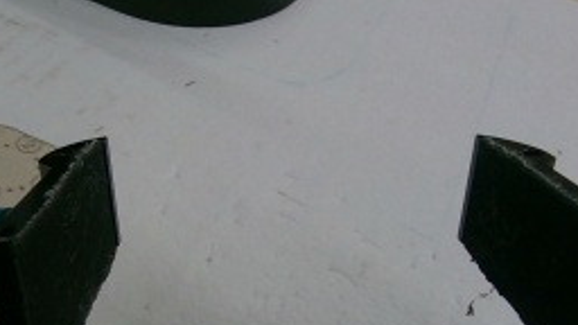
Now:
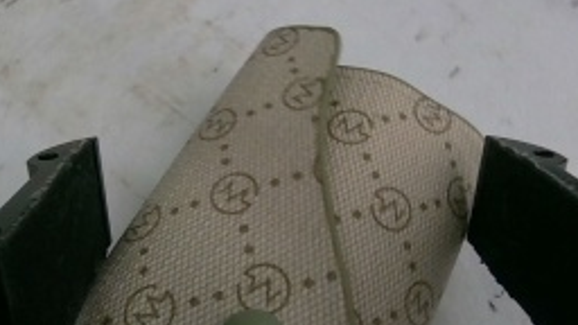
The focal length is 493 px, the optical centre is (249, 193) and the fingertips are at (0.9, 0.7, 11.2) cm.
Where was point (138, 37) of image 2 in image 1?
out of view
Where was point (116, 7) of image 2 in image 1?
out of view
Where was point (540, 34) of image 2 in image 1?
[161, 104]
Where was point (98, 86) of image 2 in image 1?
out of view
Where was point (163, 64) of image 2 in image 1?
out of view
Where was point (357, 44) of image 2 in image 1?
[35, 119]
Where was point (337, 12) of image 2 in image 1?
[27, 101]
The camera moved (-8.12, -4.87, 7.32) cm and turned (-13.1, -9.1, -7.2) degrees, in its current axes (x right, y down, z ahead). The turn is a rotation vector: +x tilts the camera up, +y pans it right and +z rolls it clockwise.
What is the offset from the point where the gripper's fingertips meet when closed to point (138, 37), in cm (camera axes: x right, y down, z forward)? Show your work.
Same point in image 1: out of view, so can't triangulate
Estimated depth ≈ 13.6 cm
Right of the camera = (x − centre x) × depth / focal length = (138 − 249) × 13.6 / 493 = -3.1 cm
Down from the camera = (y − centre y) × depth / focal length = (37 − 193) × 13.6 / 493 = -4.3 cm
From the fingertips = (right, down, depth) − fingertips = (-3.1, -4.3, 13.6) − (0.9, 0.7, 11.2) = (-4.0, -5.0, 2.4) cm
Would the fingertips close on that exact spot? no
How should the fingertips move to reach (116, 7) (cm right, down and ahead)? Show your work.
Same point in image 1: out of view, so can't triangulate
Estimated depth ≈ 14.1 cm
Right of the camera = (x − centre x) × depth / focal length = (116 − 249) × 14.1 / 493 = -3.8 cm
Down from the camera = (y − centre y) × depth / focal length = (7 − 193) × 14.1 / 493 = -5.3 cm
From the fingertips = (right, down, depth) − fingertips = (-3.8, -5.3, 14.1) − (0.9, 0.7, 11.2) = (-4.7, -6.0, 2.9) cm
Would the fingertips close on that exact spot? no
